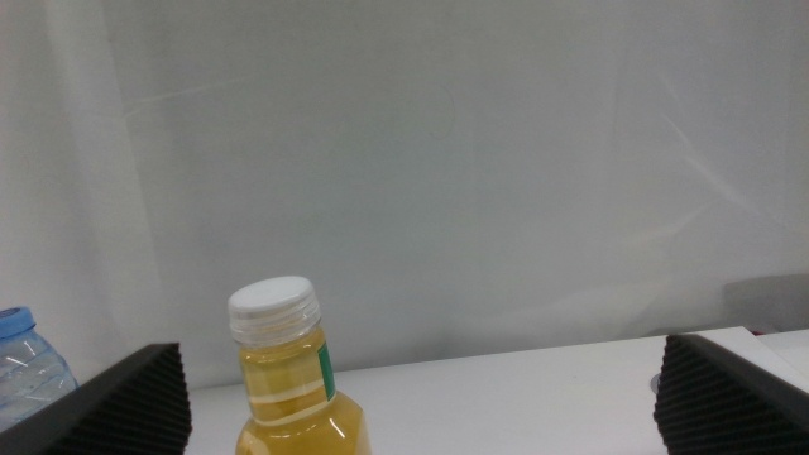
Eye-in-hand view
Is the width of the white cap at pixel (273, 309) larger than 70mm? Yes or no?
No

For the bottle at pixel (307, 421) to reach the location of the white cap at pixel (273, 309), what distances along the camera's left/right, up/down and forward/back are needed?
Left by 13mm / up by 50mm / back by 10mm

